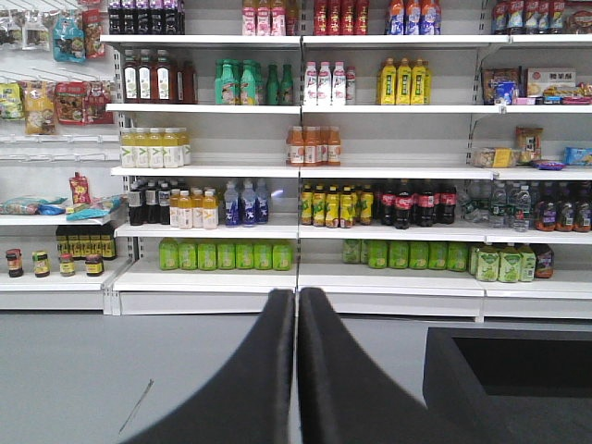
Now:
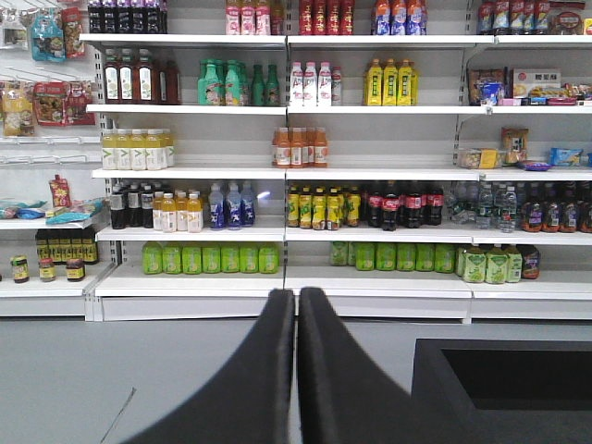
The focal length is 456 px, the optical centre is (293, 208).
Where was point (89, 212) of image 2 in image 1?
[108, 208]
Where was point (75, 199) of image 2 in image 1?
[94, 196]
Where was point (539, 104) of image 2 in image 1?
[554, 103]
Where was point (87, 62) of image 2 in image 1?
[107, 62]
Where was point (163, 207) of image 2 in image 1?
[179, 204]
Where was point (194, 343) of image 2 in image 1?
[209, 337]
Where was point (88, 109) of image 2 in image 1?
[108, 108]
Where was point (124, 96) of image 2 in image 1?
[142, 96]
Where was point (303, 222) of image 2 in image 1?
[317, 220]
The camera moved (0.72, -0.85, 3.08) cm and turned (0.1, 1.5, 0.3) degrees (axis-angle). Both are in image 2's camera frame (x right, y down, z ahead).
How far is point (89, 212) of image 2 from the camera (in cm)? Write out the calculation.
Match in image 1: (108, 208)
Lens distortion: small
With the camera's turn undone = (108, 208) rotated by (-0.1, -1.5, -0.3) degrees = (94, 210)
Shift in x = 94 - 89 = 5 px, too small to triangulate
Estimated depth ≈ 217.6 cm
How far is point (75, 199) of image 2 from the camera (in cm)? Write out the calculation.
Match in image 1: (94, 196)
Lens distortion: small
With the camera's turn undone = (94, 196) rotated by (-0.1, -1.5, -0.3) degrees = (80, 198)
Shift in x = 80 - 75 = 5 px, too small to triangulate
Estimated depth ≈ 239.7 cm
